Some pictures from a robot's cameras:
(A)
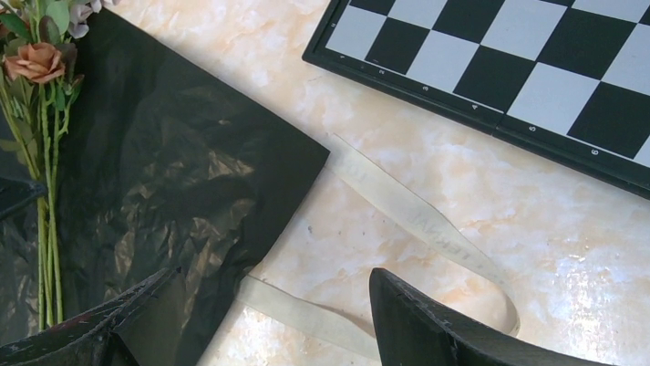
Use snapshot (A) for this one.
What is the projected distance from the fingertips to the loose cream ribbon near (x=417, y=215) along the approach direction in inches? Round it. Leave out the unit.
4

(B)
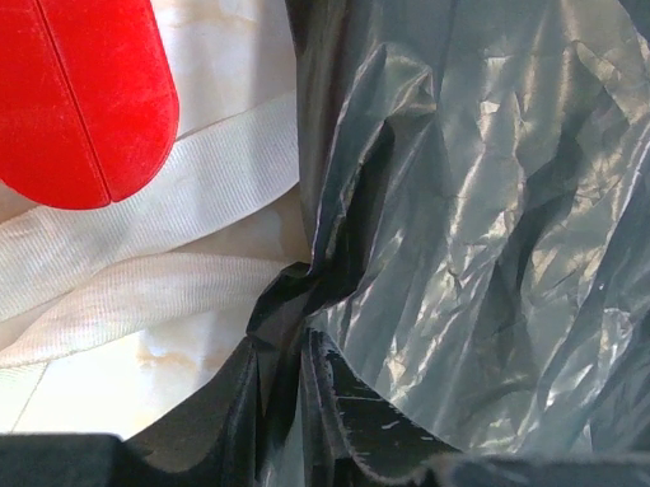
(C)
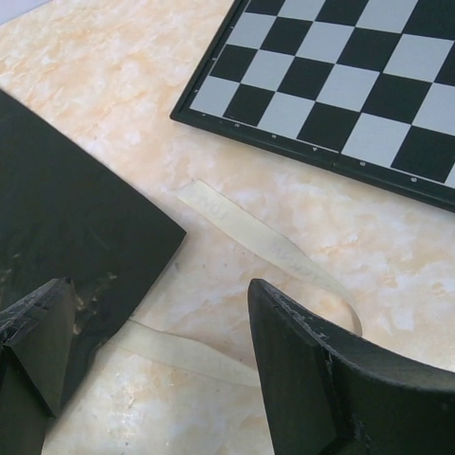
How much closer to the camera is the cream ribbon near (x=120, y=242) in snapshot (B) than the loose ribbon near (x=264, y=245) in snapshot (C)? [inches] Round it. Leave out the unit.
7

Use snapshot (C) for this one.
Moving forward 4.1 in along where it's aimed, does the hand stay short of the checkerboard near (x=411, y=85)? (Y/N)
Y

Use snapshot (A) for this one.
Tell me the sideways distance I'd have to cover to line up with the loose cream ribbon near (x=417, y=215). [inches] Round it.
4 to the right

